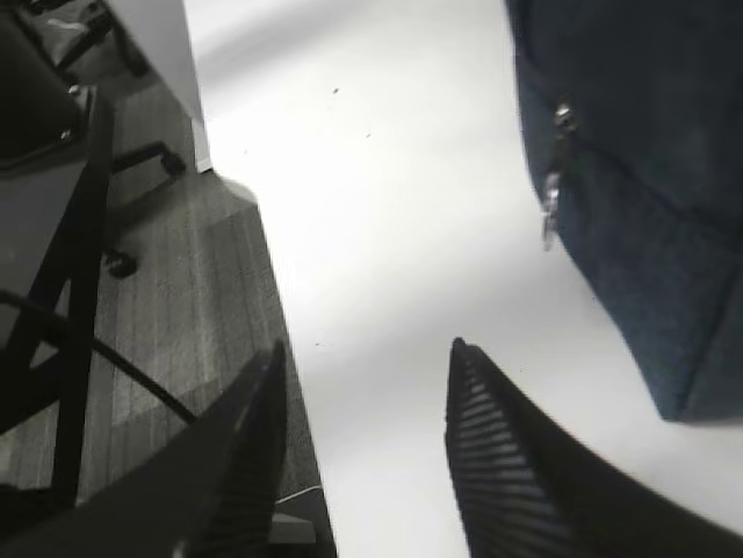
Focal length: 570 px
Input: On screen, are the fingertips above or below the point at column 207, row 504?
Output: Above
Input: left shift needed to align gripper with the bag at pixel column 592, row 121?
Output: Nope
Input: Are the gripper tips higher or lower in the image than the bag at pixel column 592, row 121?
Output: Lower
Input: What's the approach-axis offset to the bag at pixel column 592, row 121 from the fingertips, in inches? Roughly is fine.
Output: 2 inches
